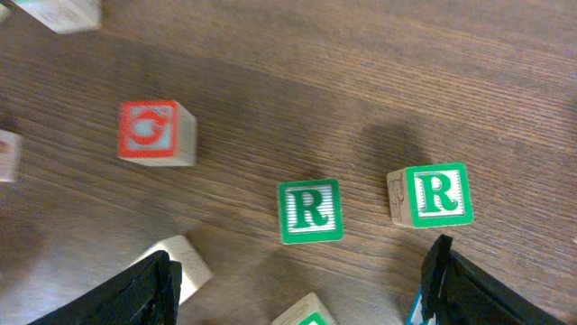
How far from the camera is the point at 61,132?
19.1 centimetres

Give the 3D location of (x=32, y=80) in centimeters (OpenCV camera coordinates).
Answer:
(-17.2, -5.5, 19.6)

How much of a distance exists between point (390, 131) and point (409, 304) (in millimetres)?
104

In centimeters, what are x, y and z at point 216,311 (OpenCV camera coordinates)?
(-4.1, 8.8, 17.1)

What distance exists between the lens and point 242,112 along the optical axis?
0.19 metres

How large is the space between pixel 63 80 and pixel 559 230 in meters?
0.33

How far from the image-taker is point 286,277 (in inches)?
6.84

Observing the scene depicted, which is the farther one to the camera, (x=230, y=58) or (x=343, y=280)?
(x=230, y=58)

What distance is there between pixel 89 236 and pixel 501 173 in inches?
10.20

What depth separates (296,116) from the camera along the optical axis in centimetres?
18.9

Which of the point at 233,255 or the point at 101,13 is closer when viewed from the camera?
the point at 233,255

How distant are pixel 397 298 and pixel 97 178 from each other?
0.20 meters

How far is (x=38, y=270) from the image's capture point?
17.6 cm

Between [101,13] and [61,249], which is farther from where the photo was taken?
[101,13]

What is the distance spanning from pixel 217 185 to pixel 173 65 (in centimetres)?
8.7

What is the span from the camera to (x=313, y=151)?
0.18m

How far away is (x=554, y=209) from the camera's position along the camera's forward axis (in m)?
0.18

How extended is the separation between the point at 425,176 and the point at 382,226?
45 millimetres

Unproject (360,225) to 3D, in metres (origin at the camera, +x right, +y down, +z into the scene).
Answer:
(0.045, 0.038, 0.177)

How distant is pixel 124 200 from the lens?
0.18 m

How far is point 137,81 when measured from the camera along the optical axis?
195 mm
